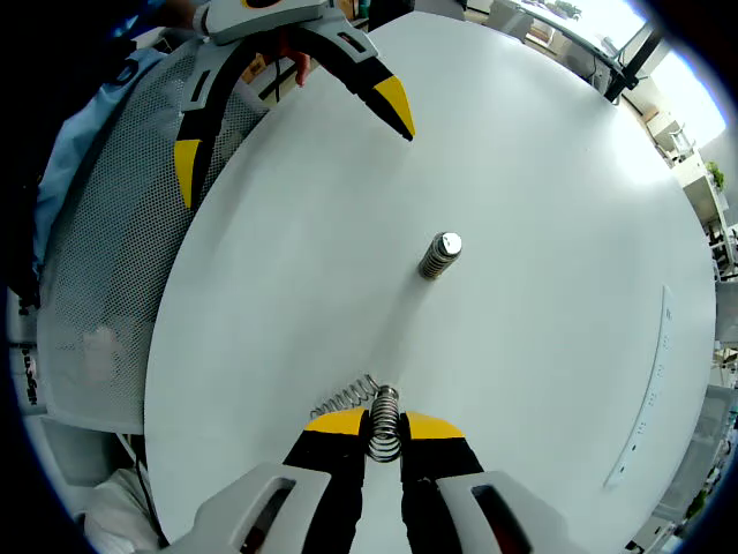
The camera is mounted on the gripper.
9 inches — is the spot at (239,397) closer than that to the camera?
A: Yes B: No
A: Yes
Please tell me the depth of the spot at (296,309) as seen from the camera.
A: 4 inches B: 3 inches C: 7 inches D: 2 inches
C: 7 inches
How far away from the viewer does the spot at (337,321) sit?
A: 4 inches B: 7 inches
B: 7 inches
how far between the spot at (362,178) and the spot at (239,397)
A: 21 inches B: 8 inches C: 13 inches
B: 8 inches
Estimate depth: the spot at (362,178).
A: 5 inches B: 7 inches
B: 7 inches
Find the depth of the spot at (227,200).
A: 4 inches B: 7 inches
B: 7 inches
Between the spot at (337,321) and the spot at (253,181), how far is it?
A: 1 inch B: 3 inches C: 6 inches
C: 6 inches
